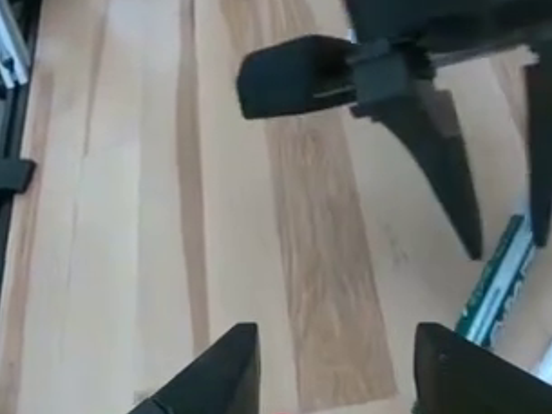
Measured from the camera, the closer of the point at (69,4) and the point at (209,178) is the point at (209,178).
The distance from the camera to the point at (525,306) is 26.0 centimeters.
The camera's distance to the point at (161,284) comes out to 33.1 centimeters.
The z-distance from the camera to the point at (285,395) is 27.6 centimeters.
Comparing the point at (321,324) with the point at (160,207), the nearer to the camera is the point at (321,324).
